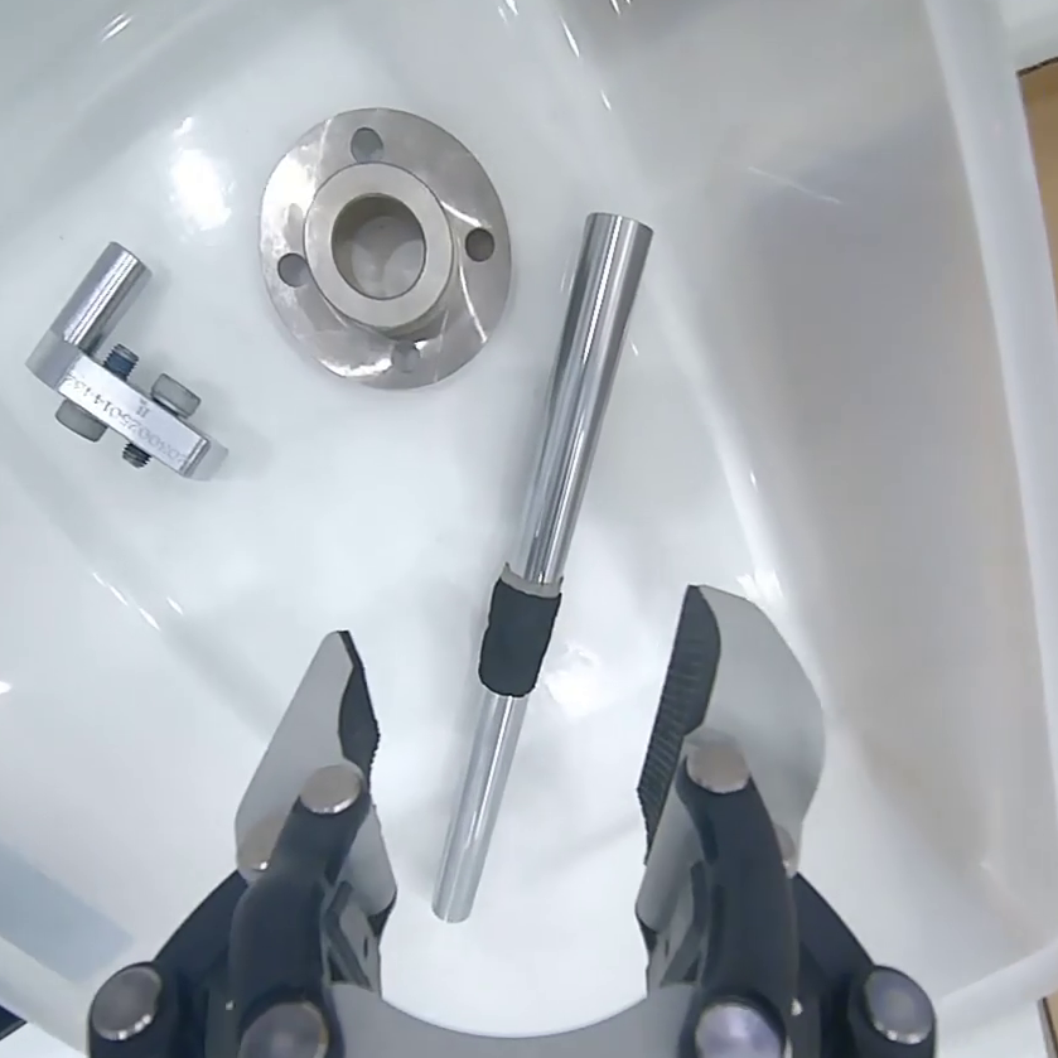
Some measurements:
A gripper closing on the round steel flange near (387, 266) needs an opening of about 5.9 centimetres.
